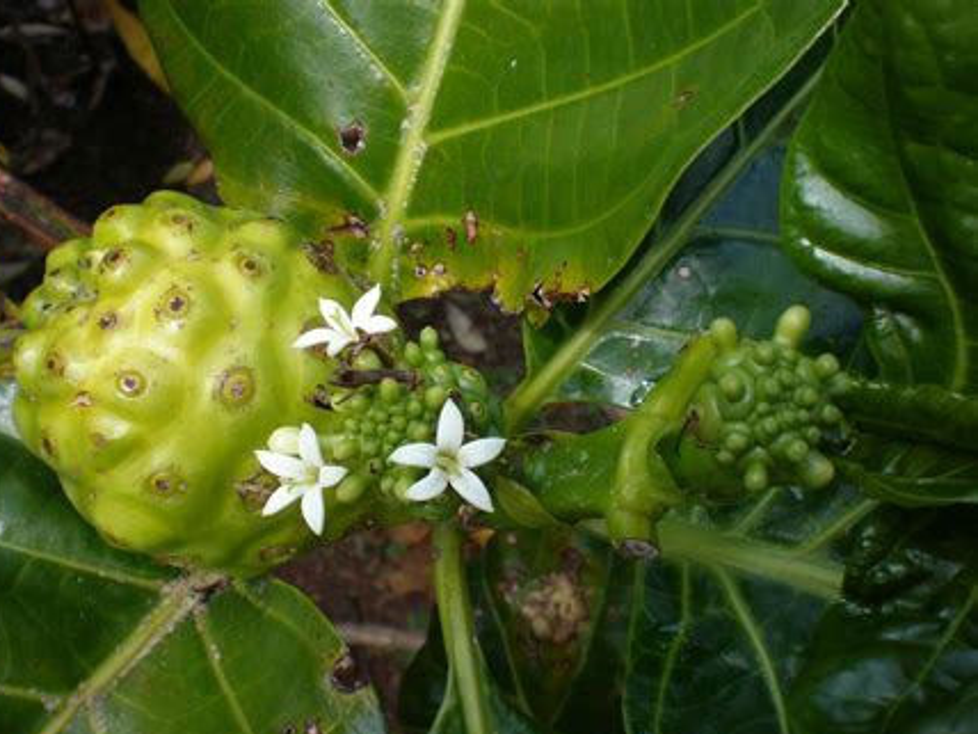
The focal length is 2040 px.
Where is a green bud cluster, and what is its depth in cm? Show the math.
Pixel: (771, 405)
Edge pixels: (759, 341), (782, 483)
Apparent span = √((782 − 759)² + (483 − 341)²) = 144 px
True span ≈ 2.0 cm
Depth = focal length × true span / apparent span = 2040 × 2.0 / 144 = 28.3 cm
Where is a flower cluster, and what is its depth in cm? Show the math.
Pixel: (428, 456)
Edge pixels: (284, 426), (487, 490)
Apparent span = √((487 − 284)² + (490 − 426)²) = 213 px
True span ≈ 3.2 cm
Depth = focal length × true span / apparent span = 2040 × 3.2 / 213 = 30.6 cm
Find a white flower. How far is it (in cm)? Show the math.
Pixel: (451, 460)
Edge pixels: (391, 453), (492, 460)
Apparent span = √((492 − 391)² + (460 − 453)²) = 101 px
True span ≈ 1.5 cm
Depth = focal length × true span / apparent span = 2040 × 1.5 / 101 = 30.3 cm
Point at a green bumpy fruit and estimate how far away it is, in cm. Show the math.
Pixel: (179, 380)
Edge pixels: (161, 193), (193, 563)
Apparent span = √((193 − 161)² + (563 − 193)²) = 371 px
True span ≈ 5.8 cm
Depth = focal length × true span / apparent span = 2040 × 5.8 / 371 = 31.9 cm
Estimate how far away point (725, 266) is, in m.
0.394
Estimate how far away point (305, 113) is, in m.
0.369
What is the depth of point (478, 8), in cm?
35.4
